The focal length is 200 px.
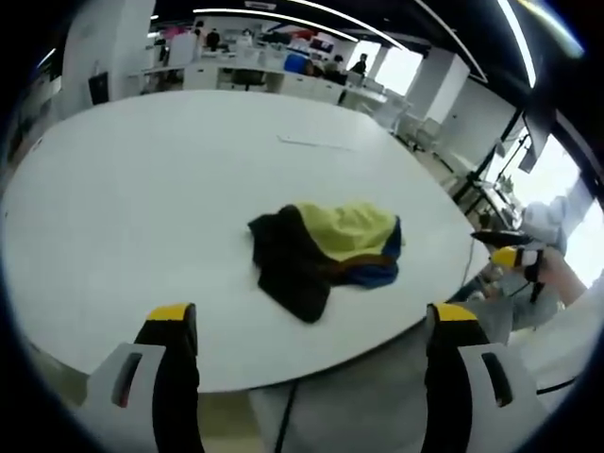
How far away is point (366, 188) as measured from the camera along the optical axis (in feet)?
1.788

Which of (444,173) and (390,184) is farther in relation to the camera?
(444,173)

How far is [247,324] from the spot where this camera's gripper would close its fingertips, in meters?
0.160

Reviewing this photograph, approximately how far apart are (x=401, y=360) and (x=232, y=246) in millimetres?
348

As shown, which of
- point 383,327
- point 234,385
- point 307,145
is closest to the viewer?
point 234,385

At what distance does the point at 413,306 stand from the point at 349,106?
165.31 inches

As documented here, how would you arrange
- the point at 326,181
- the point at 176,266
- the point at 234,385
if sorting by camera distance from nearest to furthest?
the point at 234,385
the point at 176,266
the point at 326,181

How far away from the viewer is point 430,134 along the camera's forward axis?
3087mm

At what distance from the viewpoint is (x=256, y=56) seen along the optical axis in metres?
1.636

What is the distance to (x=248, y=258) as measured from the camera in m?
0.301

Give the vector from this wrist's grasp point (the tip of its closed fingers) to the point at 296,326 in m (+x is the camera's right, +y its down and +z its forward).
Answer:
(-0.016, 0.096, 0.128)

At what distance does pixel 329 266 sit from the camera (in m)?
0.309

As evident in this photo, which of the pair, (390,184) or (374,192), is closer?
(374,192)

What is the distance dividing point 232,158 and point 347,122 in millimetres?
715

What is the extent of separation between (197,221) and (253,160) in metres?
0.228

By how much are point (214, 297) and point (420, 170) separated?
95.1cm

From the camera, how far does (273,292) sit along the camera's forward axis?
0.272 metres

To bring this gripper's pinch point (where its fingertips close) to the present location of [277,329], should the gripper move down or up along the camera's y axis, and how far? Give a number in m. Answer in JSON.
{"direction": "down", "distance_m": 0.096}

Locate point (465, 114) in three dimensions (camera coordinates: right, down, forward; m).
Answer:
(3.872, -2.647, 3.288)

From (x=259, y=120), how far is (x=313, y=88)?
76.59 inches

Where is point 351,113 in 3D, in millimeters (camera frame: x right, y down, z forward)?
(262, -674, 1109)

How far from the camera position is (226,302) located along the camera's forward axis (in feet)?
0.799

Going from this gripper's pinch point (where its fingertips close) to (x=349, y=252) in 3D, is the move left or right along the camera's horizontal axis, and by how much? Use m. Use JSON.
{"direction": "right", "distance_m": 0.070}

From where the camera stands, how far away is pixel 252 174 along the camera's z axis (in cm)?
43.8

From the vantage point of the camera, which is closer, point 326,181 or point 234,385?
point 234,385

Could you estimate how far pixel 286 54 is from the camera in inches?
70.09

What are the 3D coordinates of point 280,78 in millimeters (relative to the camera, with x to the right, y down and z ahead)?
(-359, -1762, 2005)
